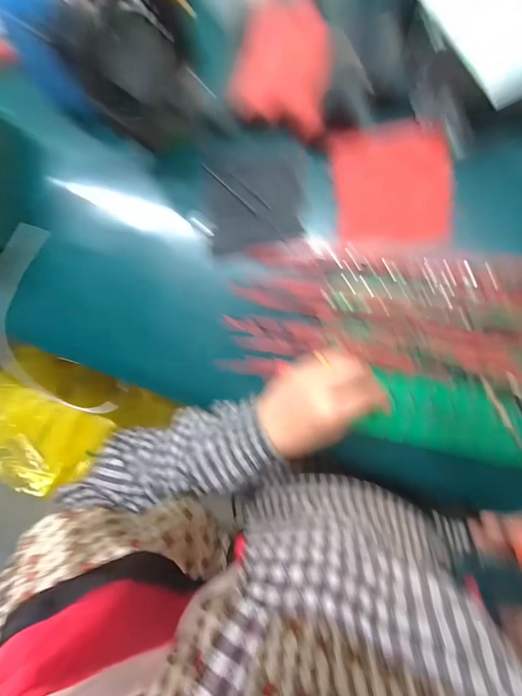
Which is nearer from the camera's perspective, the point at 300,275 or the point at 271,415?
the point at 271,415

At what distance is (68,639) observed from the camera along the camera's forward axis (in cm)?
18.1

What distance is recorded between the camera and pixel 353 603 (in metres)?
0.208

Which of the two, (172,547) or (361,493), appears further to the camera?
(361,493)

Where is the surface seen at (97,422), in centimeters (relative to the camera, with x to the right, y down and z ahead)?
(-34.5, 15.7, 63.0)

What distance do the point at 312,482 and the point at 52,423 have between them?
22.92 inches

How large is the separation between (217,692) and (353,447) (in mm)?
241

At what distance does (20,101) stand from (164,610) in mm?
567

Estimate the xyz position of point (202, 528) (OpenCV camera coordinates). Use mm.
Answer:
(-58, 180, 297)

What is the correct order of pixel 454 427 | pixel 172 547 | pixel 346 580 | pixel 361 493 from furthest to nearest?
pixel 361 493 → pixel 454 427 → pixel 172 547 → pixel 346 580

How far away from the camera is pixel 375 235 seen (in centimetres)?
33.2

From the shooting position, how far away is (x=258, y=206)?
35.9 centimetres

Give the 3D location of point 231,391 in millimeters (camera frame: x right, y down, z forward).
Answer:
(-36, 52, 363)

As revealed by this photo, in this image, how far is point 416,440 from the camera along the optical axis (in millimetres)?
310

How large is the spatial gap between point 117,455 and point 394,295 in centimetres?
34.1

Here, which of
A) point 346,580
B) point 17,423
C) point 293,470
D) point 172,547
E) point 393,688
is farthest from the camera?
point 17,423

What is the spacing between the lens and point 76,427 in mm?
638

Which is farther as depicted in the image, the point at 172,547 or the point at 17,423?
the point at 17,423

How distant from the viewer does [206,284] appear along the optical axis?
364 mm

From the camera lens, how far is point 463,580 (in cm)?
27.3

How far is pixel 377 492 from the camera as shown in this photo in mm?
362

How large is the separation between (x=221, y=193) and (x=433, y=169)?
0.234 m

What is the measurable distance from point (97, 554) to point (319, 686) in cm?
16.7
